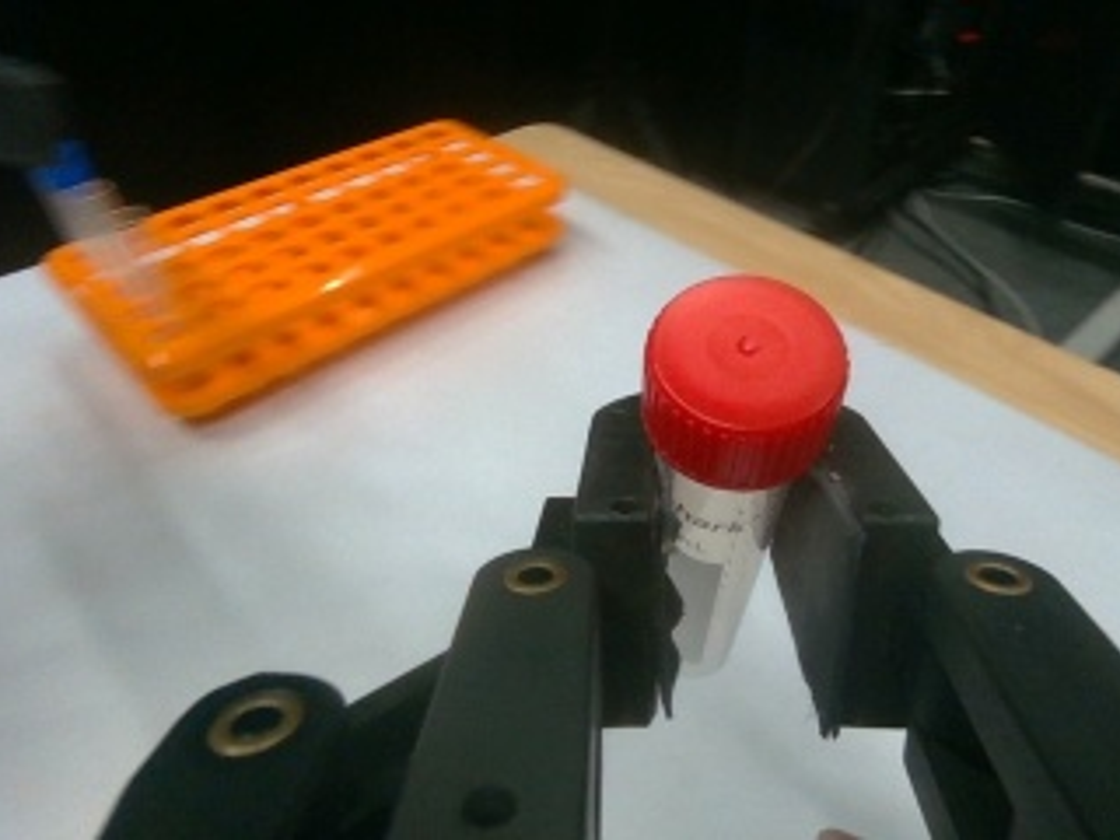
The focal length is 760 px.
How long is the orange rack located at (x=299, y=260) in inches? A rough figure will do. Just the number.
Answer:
9
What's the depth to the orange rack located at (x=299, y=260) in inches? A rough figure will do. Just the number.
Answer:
15
